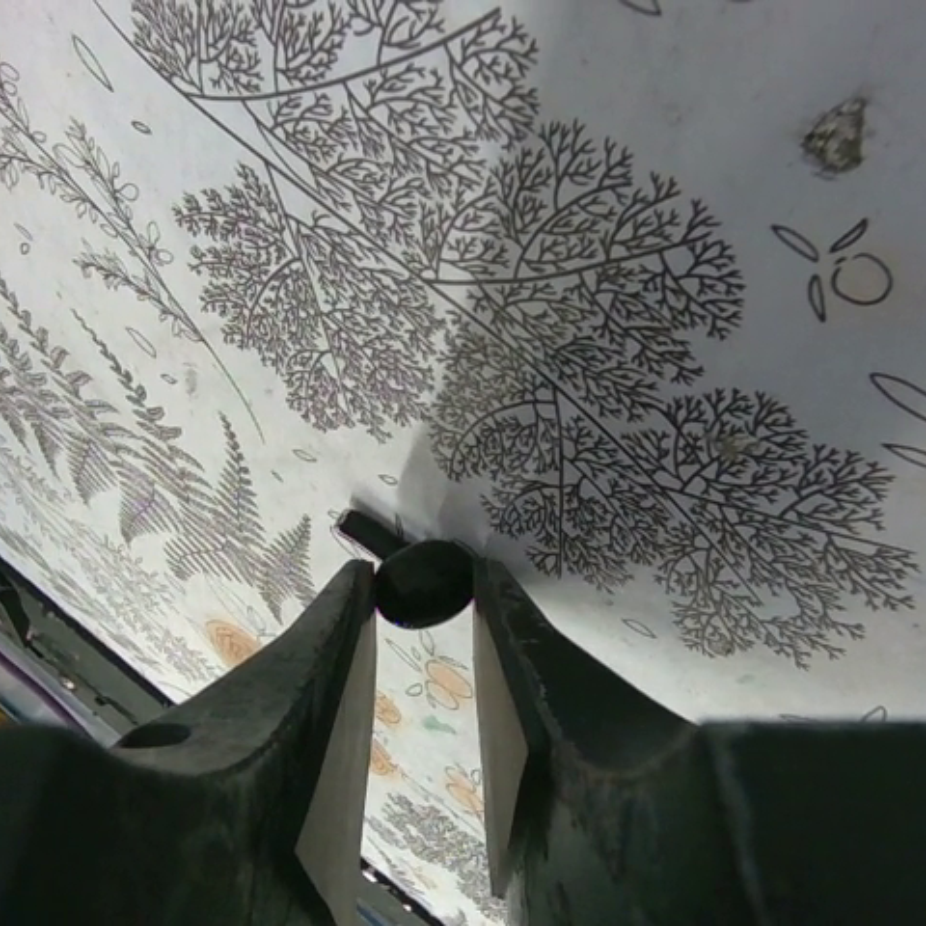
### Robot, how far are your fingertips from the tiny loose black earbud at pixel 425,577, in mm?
2 mm

